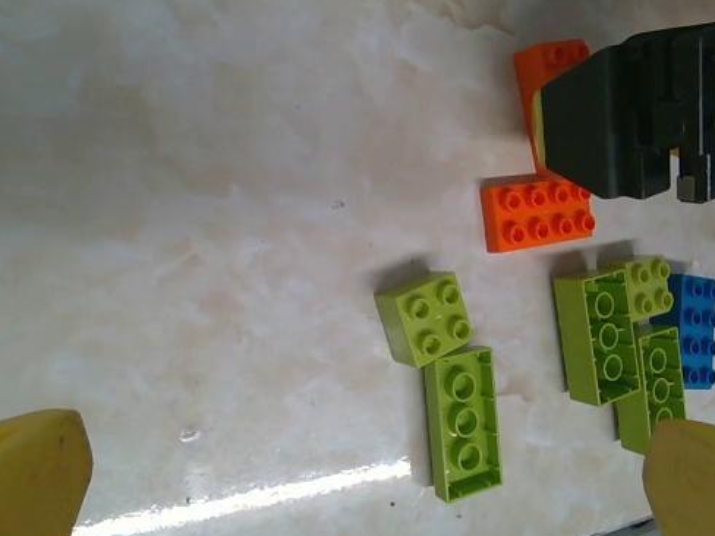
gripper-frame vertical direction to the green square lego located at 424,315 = down
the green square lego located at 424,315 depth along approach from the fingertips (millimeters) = 130
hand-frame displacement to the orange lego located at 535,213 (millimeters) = 82 to the right, 44 down, 191 forward
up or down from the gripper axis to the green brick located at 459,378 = down
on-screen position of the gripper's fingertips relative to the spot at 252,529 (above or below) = above
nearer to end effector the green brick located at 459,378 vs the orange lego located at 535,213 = green brick
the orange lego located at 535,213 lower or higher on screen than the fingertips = higher
